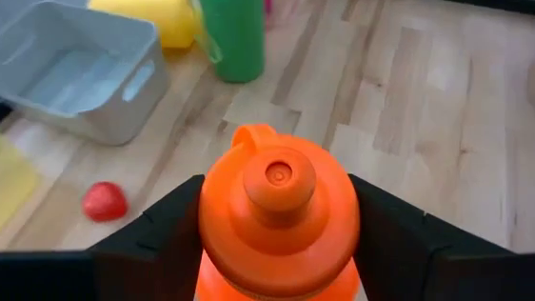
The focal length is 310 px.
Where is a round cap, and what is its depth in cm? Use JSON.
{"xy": [280, 219], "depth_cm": 7.4}
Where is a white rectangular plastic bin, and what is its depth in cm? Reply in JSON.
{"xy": [70, 63], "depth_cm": 44.1}
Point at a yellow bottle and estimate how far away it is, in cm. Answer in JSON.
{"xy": [162, 9], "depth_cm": 40.2}
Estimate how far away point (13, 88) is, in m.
0.391
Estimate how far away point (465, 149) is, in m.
0.333
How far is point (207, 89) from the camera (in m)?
0.404
